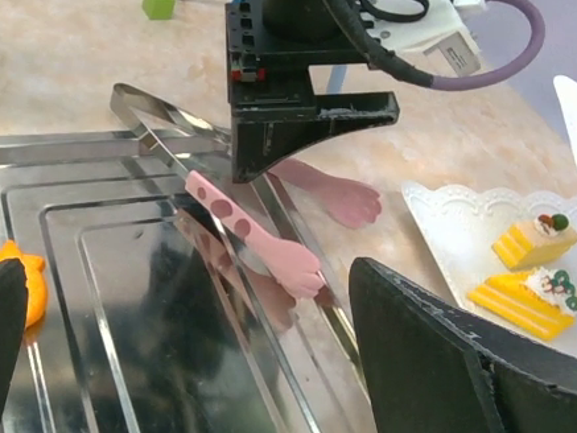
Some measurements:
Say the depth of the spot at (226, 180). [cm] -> Roughly 46.9 centimeters.
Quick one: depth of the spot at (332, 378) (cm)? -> About 38.2 centimeters.
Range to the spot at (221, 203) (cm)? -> 42.1 centimeters, roughly.
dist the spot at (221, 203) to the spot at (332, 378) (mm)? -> It comes to 143 millimeters.
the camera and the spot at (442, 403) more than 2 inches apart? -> yes
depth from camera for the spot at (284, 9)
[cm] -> The camera is 33.1 centimeters from the spot at (284, 9).
